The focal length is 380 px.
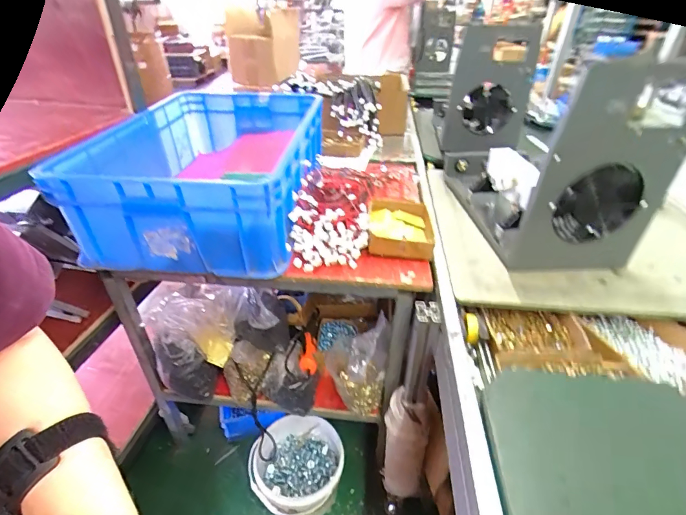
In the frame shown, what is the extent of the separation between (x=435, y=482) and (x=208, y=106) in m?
1.151

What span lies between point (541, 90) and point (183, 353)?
192.8 cm

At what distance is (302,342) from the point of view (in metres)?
1.047

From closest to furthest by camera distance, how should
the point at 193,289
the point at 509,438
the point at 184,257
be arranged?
1. the point at 509,438
2. the point at 184,257
3. the point at 193,289

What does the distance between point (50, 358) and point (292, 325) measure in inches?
31.15

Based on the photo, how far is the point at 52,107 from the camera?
0.945 m

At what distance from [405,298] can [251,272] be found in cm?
29.7

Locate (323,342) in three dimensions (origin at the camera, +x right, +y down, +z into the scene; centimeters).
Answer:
(-5.3, 23.6, 105.1)

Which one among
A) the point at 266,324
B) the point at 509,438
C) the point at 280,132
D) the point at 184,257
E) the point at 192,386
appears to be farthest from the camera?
the point at 280,132

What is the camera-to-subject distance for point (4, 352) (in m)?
0.274

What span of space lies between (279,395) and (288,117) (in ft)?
2.479

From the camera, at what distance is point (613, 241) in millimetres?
700

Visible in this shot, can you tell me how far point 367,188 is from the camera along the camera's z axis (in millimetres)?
965

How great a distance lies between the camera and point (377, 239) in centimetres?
75.4

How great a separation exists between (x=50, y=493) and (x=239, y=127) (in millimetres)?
1058

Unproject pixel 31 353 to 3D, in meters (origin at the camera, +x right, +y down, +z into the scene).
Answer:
(-0.235, 0.072, 0.285)

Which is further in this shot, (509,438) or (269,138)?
(269,138)

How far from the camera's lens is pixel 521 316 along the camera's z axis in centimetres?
70.4

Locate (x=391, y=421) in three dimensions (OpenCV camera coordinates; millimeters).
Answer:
(106, 360, 831)

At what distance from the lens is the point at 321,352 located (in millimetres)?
1009

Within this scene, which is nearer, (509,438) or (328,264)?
(509,438)

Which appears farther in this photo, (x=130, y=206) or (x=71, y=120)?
(x=71, y=120)

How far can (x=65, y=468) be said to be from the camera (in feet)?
0.803
